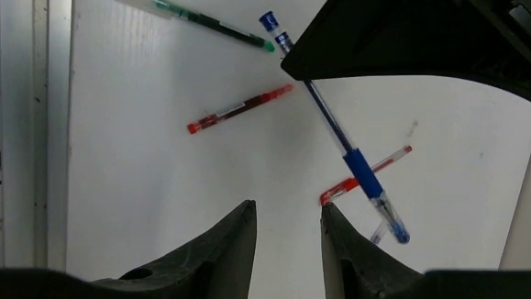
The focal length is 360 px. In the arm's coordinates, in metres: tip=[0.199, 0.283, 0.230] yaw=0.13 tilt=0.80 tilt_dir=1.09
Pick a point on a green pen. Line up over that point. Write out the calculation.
Green pen: pixel (197, 20)
Going straight down, the gripper lands at: (177, 134)
Gap right in the picture ≈ 0.023 m
Gap up in the picture ≈ 0.099 m
Picture right, in the arm's axes = (cos(yaw), sin(yaw)) = (cos(0.13), sin(0.13)) = (0.992, 0.130)
Picture up, in the arm's axes = (-sin(yaw), cos(yaw)) = (-0.130, 0.992)
Move = gap right × picture right + gap up × picture up = 0.023 × (0.992, 0.130) + 0.099 × (-0.130, 0.992) = (0.010, 0.101) m
New position = tip + move = (0.199, 0.283) + (0.010, 0.101) = (0.209, 0.384) m
Distance to move = √(0.010² + 0.101²) = 0.101 m
Lined up before the move (within 0.02 m)? 0.101 ≥ 0.02, so no
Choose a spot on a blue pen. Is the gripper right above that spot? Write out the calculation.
Blue pen: pixel (344, 141)
Going straight down, the gripper lands at: (177, 134)
Gap right in the picture ≈ 0.052 m
Gap up in the picture ≈ 0.017 m
Picture right, in the arm's axes = (cos(yaw), sin(yaw)) = (cos(0.13), sin(0.13)) = (0.992, 0.130)
Picture up, in the arm's axes = (-sin(yaw), cos(yaw)) = (-0.130, 0.992)
Move = gap right × picture right + gap up × picture up = 0.052 × (0.992, 0.130) + 0.017 × (-0.130, 0.992) = (0.049, 0.024) m
New position = tip + move = (0.199, 0.283) + (0.049, 0.024) = (0.248, 0.307) m
Distance to move = √(0.049² + 0.024²) = 0.055 m
Lined up (within 0.02 m)? 0.055 ≥ 0.02, so no
